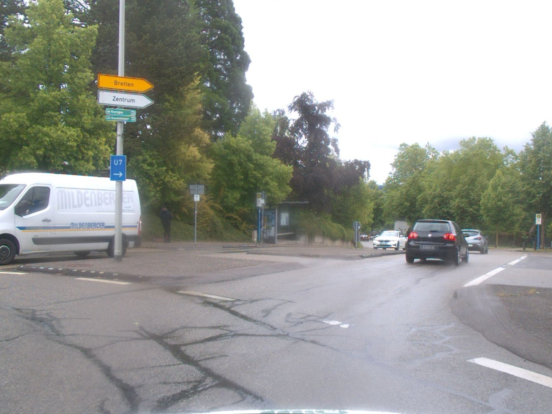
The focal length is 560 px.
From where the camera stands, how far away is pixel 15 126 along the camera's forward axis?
2262 centimetres

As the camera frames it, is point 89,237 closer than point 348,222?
Yes

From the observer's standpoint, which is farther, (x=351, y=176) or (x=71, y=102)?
(x=351, y=176)

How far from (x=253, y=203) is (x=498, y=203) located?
1588 inches

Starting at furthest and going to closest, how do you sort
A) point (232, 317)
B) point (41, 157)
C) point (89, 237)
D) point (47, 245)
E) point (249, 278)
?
point (41, 157) → point (89, 237) → point (47, 245) → point (249, 278) → point (232, 317)

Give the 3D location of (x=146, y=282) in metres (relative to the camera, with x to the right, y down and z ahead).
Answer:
(-2.65, 1.48, 11.42)

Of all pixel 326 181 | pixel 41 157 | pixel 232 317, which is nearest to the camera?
pixel 232 317

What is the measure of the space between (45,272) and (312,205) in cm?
3551

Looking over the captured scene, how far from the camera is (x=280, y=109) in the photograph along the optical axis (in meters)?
46.9

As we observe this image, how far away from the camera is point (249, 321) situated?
25.0ft

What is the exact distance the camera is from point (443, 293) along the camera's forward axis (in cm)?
1051

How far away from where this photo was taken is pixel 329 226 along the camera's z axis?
49947 mm

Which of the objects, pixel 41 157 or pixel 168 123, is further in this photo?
pixel 168 123

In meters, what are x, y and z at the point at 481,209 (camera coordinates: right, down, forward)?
(27.92, 0.33, 75.89)

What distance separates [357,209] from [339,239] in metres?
5.11

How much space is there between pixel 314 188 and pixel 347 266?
30.6 metres

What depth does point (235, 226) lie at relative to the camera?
131 ft

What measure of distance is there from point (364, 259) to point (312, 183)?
2597cm

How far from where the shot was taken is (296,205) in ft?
153

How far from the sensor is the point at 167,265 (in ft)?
45.4

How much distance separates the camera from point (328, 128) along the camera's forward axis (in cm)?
4939

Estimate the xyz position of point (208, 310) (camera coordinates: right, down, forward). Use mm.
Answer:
(-1011, 1474, 8304)

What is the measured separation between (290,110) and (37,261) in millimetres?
34336
